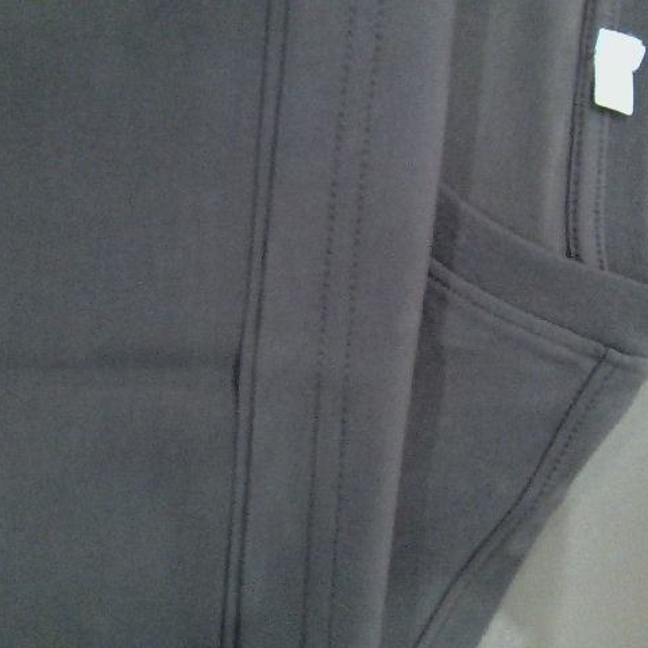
[request] Compute the depth of the small white label in camera coordinates. Use centimetres. Reply in plain English.
[reply] The photo places the small white label at a depth of 15.3 centimeters.
[request] What's your best estimate of how long the small white label is (centimetres)? Reply in plain English.
[reply] The estimated length of the small white label is 1.9 centimeters.
